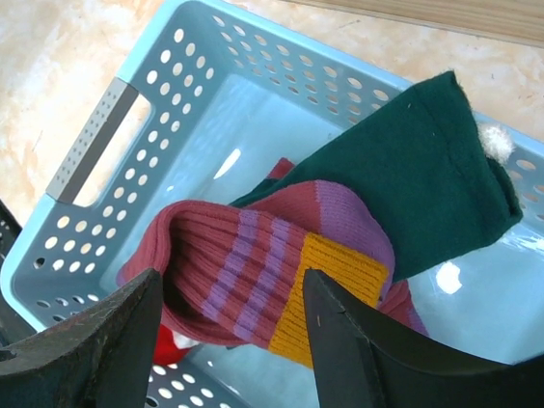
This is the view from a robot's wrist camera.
Input: 4 cm forward along the gripper axis — would that still leave it short of the green sock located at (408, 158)? Return a boolean.
Output: true
